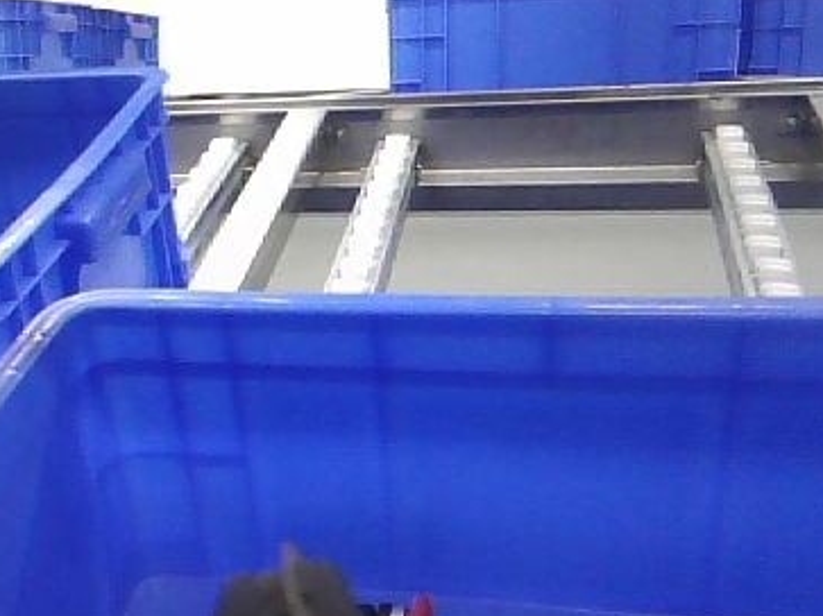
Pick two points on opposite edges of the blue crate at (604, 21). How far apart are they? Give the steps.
Physical span ≈ 41.6 cm
Opposite edges: (392, 31), (740, 15)
Span in pixels = √((740 - 392)² + (31 - 15)²) = 348 px
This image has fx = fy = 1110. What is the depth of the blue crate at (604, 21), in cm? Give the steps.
Depth = focal length × physical span / span in pixels = 1110 × 41.6 / 348 = 132.7 cm
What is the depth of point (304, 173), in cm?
105.7
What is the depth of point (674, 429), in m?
0.455
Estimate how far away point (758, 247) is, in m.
0.830
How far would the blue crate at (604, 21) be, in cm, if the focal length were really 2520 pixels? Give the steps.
Depth = focal length × physical span / span in pixels = 2520 × 41.6 / 348 = 301.2 cm
